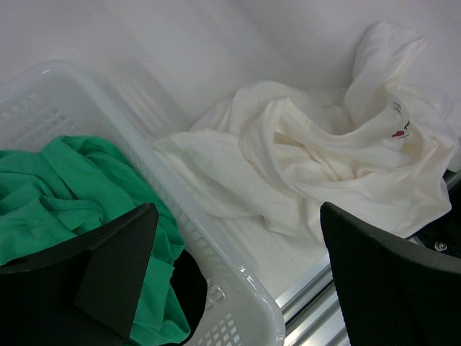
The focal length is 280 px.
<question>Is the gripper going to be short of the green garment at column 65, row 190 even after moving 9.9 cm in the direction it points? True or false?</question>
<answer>false</answer>
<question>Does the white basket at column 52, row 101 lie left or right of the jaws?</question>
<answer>Left!</answer>
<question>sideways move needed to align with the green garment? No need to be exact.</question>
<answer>Close to 15 cm to the left.</answer>
